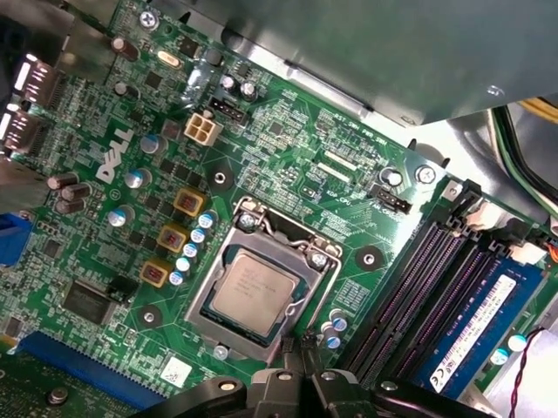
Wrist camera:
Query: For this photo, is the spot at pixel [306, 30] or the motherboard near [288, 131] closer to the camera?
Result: The spot at pixel [306, 30].
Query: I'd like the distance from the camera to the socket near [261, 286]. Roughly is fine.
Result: 154 millimetres.
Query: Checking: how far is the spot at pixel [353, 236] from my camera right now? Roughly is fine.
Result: 153 millimetres.
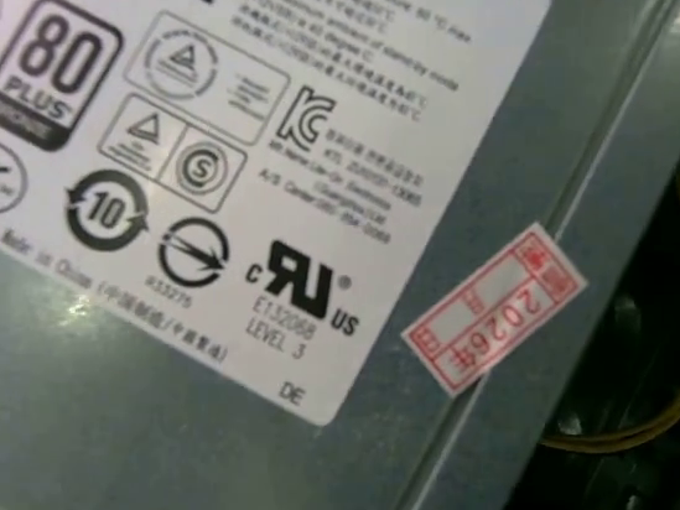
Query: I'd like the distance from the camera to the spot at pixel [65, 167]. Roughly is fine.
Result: 41 millimetres.
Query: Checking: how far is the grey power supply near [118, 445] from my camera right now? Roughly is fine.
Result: 39 millimetres.
